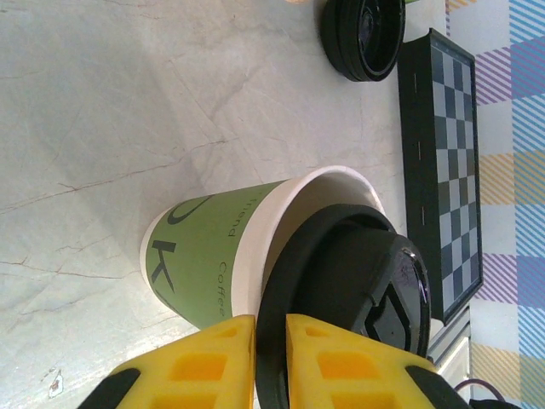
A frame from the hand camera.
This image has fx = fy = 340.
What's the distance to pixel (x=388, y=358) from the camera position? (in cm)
6.6 cm.
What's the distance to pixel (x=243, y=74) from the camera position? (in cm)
23.7 cm.
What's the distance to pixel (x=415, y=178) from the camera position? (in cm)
41.4 cm.
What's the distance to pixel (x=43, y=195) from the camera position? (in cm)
15.2 cm.
